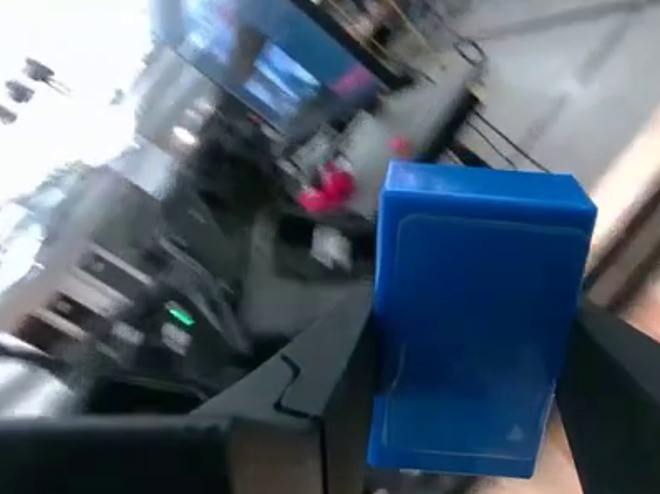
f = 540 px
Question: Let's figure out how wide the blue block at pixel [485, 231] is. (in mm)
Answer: 33

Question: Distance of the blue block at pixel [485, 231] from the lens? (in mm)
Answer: 86

